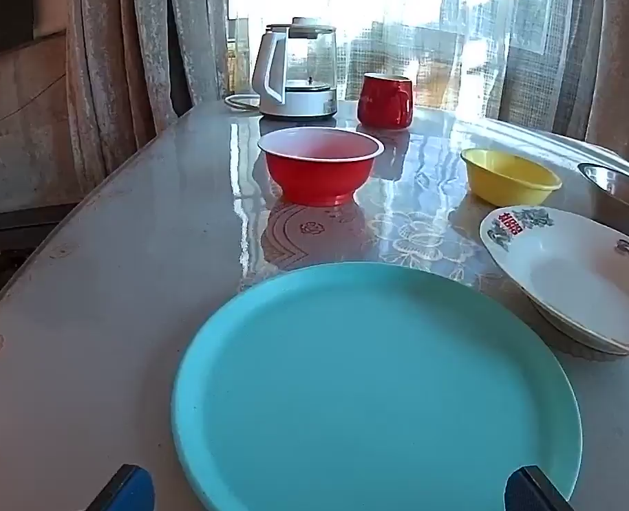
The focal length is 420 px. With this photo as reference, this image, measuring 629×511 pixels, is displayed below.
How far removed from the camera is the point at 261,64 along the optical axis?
593 mm

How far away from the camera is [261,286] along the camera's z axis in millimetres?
255

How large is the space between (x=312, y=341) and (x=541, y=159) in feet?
1.96

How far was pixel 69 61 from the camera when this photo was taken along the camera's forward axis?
3.243 feet

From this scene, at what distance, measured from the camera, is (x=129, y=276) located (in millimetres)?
288

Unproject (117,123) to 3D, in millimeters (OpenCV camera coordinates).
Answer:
(-569, -411, 1108)

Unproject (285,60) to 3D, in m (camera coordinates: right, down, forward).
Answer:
(-0.047, -0.313, 0.619)

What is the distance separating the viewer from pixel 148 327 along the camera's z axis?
0.24 meters

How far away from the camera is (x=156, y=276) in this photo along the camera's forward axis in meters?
0.29

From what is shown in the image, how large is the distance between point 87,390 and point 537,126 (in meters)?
1.27

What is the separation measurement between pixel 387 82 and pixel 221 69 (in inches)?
23.67

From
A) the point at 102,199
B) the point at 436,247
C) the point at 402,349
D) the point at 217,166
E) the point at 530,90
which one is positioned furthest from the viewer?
the point at 530,90

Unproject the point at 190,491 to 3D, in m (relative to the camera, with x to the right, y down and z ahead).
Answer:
(-0.053, 0.096, 0.151)

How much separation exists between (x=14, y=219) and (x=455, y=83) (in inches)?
57.56

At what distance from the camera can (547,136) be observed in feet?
2.69

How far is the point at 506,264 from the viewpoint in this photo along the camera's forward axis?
257 millimetres

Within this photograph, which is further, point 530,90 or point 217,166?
point 530,90

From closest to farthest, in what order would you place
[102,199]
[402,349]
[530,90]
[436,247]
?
[402,349] → [436,247] → [102,199] → [530,90]

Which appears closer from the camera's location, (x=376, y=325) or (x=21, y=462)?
(x=21, y=462)

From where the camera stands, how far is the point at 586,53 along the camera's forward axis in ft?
3.06

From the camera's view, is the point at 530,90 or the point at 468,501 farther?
the point at 530,90

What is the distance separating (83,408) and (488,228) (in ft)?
0.94

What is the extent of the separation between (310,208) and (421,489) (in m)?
0.28
